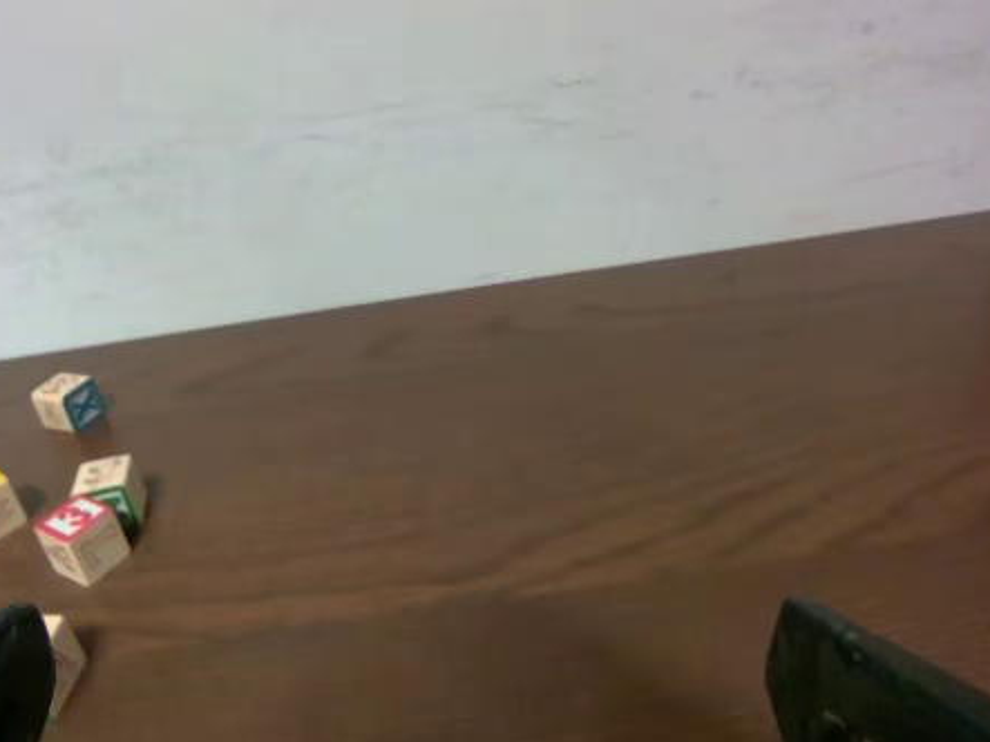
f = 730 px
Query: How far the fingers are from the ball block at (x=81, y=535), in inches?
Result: 11.8 inches
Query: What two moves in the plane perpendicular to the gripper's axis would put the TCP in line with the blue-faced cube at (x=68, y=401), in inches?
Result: 8.6 inches left; 5.1 inches down
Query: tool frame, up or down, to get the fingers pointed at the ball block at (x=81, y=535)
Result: down
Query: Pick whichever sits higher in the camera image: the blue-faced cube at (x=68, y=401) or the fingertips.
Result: the blue-faced cube at (x=68, y=401)
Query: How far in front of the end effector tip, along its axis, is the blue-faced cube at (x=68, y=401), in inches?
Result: 14.2 inches
